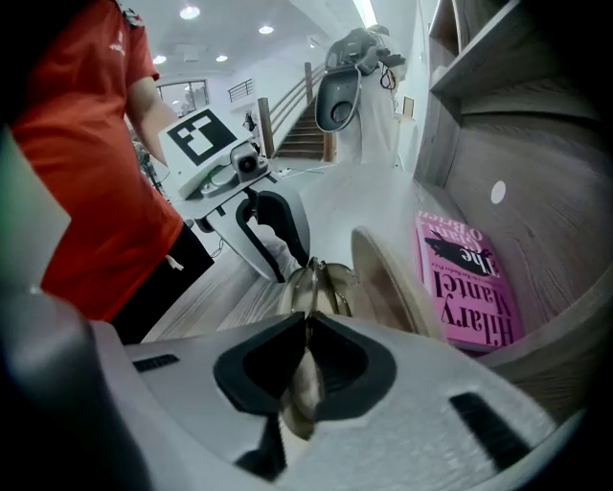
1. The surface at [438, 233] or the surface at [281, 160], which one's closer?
surface at [438, 233]
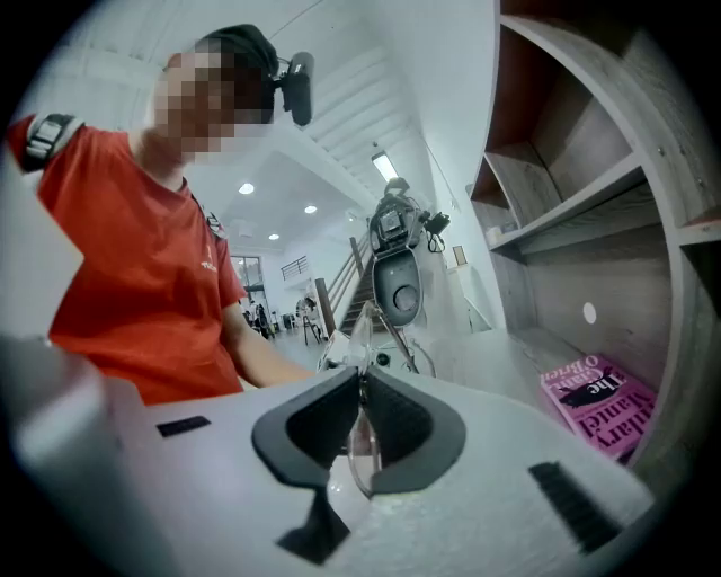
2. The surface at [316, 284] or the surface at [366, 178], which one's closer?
surface at [366, 178]
